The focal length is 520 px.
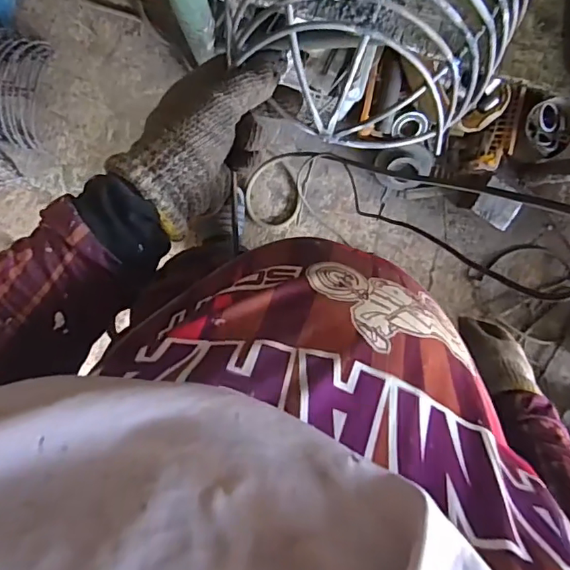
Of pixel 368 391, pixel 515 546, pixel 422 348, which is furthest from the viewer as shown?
pixel 422 348

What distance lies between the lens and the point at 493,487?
0.264m

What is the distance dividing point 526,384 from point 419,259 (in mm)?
778

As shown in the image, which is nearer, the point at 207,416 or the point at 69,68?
the point at 207,416

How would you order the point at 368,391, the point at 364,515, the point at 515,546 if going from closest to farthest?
the point at 364,515 < the point at 515,546 < the point at 368,391

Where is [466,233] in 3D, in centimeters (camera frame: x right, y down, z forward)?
(47.0, -14.4, 131.6)

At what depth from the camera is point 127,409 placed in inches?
8.15

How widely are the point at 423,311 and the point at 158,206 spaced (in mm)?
189

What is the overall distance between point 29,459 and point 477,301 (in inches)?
50.43

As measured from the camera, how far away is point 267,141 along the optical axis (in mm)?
1250

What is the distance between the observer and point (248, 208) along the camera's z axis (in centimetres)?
129.1

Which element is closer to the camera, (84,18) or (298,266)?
(298,266)

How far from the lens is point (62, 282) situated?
0.332m

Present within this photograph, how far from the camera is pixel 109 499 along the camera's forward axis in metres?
0.185

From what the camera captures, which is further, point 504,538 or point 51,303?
point 51,303

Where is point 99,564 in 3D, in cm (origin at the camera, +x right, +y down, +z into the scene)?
(-5.3, 7.7, 16.7)

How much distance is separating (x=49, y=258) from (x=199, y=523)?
8.28 inches

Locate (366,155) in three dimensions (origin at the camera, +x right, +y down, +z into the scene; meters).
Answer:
(0.200, -0.323, 1.214)

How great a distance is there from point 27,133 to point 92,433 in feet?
3.861

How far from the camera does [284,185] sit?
128.4 cm

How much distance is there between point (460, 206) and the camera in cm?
131.4

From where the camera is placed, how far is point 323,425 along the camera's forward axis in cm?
25.7

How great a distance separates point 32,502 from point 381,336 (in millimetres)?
192
